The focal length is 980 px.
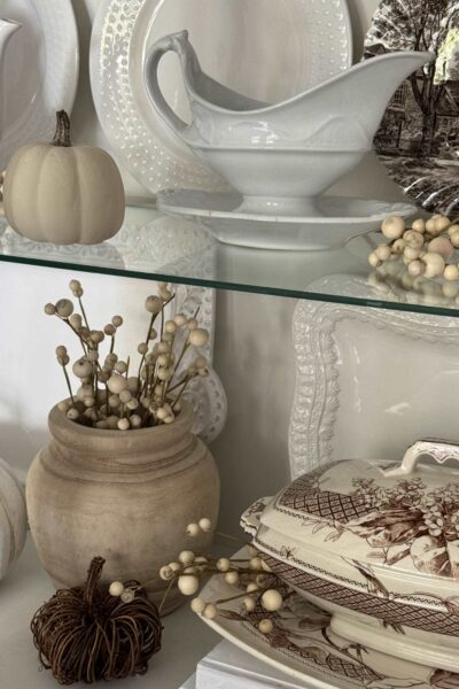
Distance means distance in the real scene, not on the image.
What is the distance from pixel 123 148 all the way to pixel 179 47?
17 centimetres

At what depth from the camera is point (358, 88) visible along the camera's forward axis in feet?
1.87

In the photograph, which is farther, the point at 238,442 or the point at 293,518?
the point at 238,442

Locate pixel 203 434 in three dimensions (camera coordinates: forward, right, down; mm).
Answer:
(826, -22, 76)

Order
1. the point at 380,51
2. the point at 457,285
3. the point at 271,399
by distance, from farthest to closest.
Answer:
the point at 271,399, the point at 380,51, the point at 457,285

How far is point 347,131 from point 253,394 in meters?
0.30

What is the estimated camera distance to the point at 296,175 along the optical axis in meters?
0.60

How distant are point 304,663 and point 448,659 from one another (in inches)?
3.3

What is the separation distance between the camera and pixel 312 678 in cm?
57

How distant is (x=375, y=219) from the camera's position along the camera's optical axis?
0.61 metres

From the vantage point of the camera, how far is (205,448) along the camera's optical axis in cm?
76

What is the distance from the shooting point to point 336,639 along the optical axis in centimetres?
62

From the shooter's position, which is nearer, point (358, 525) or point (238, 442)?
point (358, 525)

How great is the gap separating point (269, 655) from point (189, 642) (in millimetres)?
138

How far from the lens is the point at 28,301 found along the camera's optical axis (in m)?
0.92

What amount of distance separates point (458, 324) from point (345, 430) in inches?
5.1

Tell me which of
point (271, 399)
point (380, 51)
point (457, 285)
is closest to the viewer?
point (457, 285)

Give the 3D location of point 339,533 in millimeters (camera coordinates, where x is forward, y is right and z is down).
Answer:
(583, 65, 112)

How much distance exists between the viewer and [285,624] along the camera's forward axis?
0.64 meters

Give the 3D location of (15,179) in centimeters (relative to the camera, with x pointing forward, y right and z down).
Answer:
(65, -14, -11)

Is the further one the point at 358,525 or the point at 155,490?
the point at 155,490

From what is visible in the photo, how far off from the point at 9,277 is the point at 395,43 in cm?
43

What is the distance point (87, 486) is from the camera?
0.71 m
